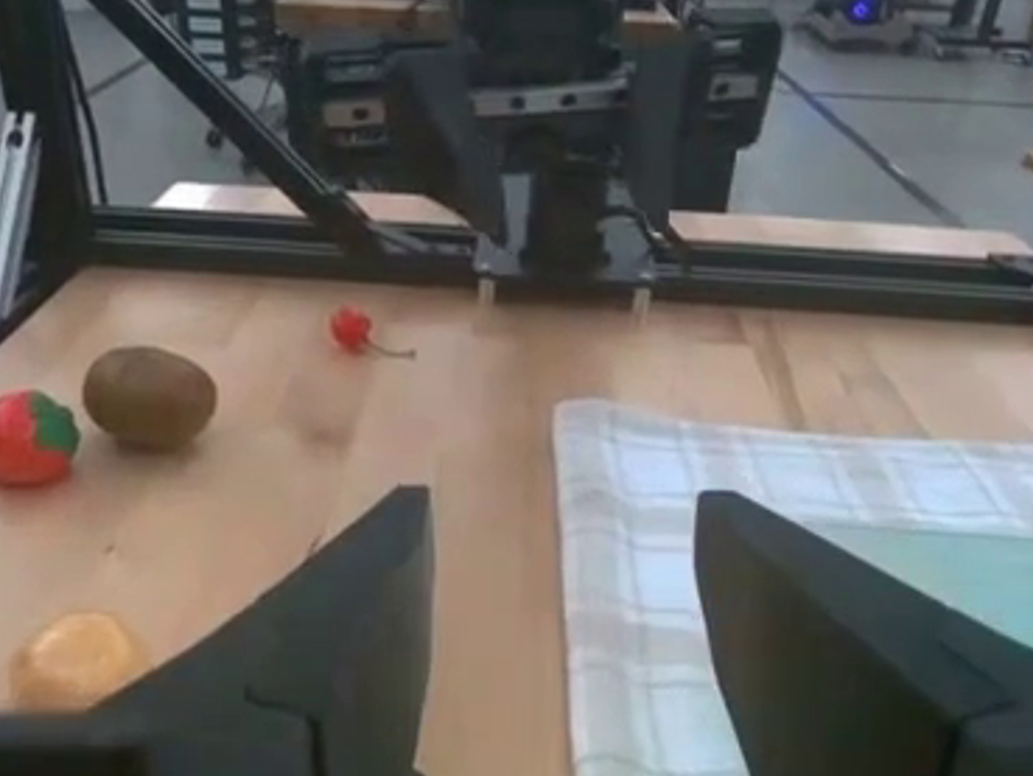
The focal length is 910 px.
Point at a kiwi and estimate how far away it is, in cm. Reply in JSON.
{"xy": [146, 388], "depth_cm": 44.2}
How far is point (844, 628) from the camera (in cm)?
7.2
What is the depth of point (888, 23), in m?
4.956
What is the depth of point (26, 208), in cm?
59.7
